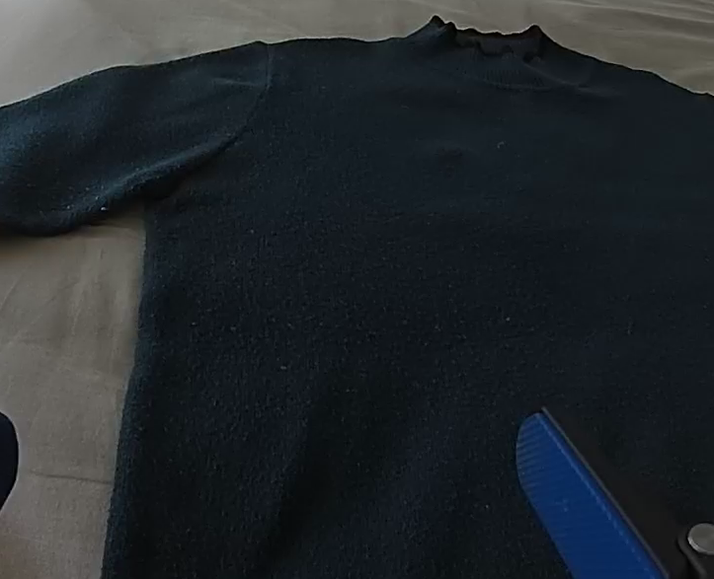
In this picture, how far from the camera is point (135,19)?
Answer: Estimated at 42 cm.
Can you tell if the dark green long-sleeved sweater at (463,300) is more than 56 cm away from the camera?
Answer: no
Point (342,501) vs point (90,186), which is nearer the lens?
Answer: Point (342,501) is nearer the lens.
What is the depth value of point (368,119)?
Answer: Point (368,119) sits about 33 cm away.
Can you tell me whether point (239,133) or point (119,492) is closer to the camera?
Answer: Point (119,492), by the look of it.
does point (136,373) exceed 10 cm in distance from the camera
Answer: yes
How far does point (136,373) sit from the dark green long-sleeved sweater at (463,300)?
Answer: Straight line: 14 cm.
